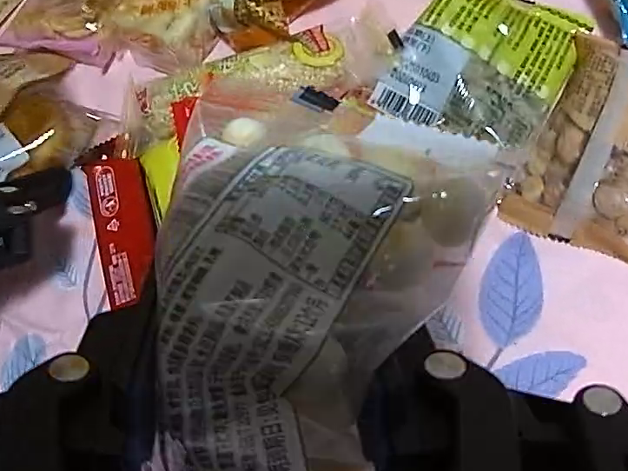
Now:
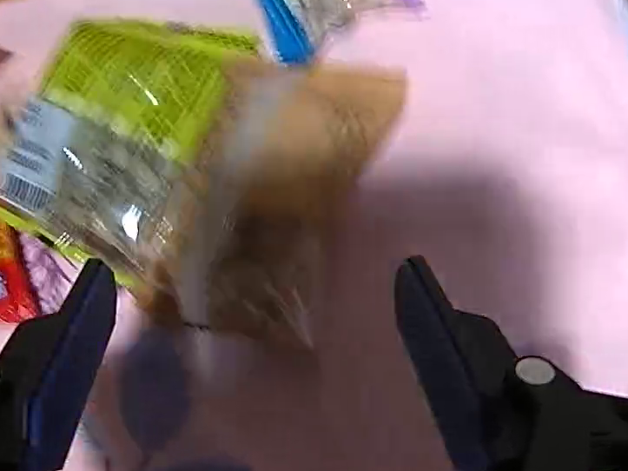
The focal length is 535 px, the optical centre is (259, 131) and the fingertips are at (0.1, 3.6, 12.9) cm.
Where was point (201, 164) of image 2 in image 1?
[584, 109]
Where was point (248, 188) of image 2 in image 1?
[623, 130]
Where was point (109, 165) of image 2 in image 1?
[499, 96]
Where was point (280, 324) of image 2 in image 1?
out of view
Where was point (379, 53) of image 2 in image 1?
out of view
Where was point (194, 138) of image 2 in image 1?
[561, 89]
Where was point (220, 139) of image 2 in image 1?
[598, 93]
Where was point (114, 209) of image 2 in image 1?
[502, 133]
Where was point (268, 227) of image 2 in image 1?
out of view
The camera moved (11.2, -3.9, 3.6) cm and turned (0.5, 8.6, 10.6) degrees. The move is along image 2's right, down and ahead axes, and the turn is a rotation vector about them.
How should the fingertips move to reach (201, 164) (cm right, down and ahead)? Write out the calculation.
Match in image 1: (584, 109)
Lens distortion: too large to triangulate
Depth: about 17.2 cm
Right of the camera = (x - centre x) * depth / focal length = (201 - 259) * 17.2 / 535 = -1.9 cm
Down from the camera = (y - centre y) * depth / focal length = (164 - 131) * 17.2 / 535 = 1.1 cm
From the fingertips = (right, down, depth) - fingertips = (-1.9, 1.1, 17.2) - (0.1, 3.6, 12.9) = (-2.0, -2.5, 4.3) cm
Between the fingers? no
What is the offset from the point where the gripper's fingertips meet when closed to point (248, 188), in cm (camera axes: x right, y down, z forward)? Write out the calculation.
Match in image 1: (623, 130)
Lens distortion: too large to triangulate
Depth: about 15.2 cm
Right of the camera = (x - centre x) * depth / focal length = (248 - 259) * 15.2 / 535 = -0.3 cm
Down from the camera = (y - centre y) * depth / focal length = (188 - 131) * 15.2 / 535 = 1.6 cm
From the fingertips = (right, down, depth) - fingertips = (-0.3, 1.6, 15.2) - (0.1, 3.6, 12.9) = (-0.4, -2.0, 2.3) cm
Between the fingers? no
